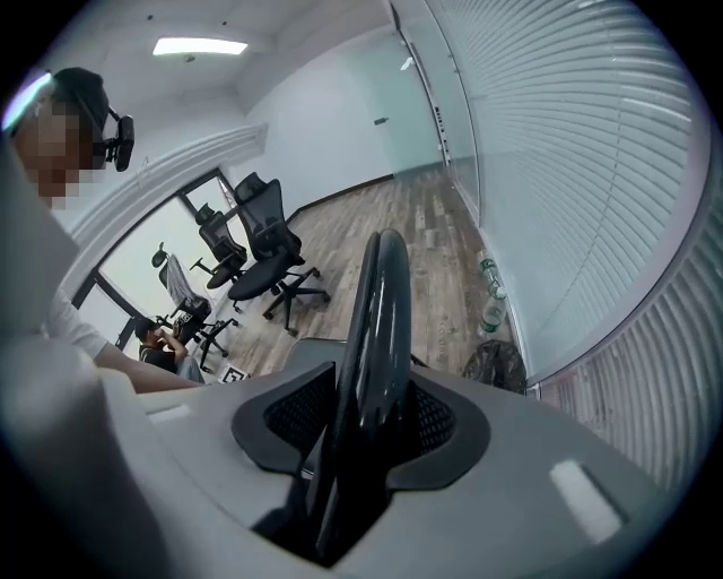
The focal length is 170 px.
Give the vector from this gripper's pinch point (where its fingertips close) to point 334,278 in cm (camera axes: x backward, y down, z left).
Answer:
(-136.8, -7.9, 21.5)

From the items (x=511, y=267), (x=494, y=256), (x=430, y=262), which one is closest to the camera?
(x=511, y=267)

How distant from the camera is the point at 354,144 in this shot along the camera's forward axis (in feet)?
7.84

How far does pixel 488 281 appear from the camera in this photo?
0.84 m

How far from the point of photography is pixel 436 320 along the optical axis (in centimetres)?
87.8

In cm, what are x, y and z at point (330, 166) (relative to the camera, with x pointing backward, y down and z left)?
(-277.2, -212.3, 55.0)

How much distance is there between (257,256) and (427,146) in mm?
2875

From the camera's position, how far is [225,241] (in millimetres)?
1440

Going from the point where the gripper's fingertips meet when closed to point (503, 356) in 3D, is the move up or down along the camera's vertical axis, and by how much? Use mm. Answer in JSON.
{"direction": "down", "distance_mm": 215}

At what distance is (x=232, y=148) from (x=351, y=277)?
317.5 centimetres

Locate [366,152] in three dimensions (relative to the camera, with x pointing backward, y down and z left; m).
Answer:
(-2.466, -2.189, -0.108)

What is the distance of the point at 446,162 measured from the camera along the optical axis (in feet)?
7.49

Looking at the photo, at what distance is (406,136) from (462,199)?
1563 mm

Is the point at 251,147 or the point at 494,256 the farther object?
the point at 251,147

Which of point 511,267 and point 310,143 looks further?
point 310,143

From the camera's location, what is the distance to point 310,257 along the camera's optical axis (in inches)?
75.49

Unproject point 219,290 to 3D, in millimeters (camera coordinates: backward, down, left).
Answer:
(-1961, 117, 1946)

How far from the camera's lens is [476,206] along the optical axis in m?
1.11

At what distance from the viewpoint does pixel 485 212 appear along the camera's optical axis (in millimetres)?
933

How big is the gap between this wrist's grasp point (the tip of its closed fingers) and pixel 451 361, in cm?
81.8

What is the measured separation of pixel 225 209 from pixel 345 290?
9.257ft

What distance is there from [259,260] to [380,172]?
2.55 metres

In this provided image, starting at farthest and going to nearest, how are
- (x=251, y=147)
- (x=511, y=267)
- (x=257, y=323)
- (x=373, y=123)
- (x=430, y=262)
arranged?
(x=251, y=147) > (x=373, y=123) > (x=257, y=323) > (x=430, y=262) > (x=511, y=267)

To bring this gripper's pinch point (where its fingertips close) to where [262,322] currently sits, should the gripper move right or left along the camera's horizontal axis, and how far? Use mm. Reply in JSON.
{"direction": "left", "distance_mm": 883}

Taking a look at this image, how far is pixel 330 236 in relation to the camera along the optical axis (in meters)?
2.08

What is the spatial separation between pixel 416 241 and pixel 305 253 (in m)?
1.31
